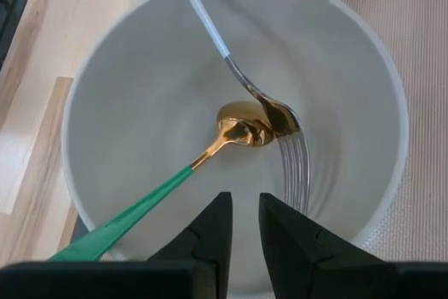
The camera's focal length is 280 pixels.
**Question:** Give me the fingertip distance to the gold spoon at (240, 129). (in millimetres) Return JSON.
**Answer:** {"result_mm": 69}

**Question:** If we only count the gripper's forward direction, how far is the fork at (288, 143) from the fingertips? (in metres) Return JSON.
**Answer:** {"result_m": 0.072}

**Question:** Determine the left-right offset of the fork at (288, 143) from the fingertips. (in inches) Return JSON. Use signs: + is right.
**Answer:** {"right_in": 1.3}

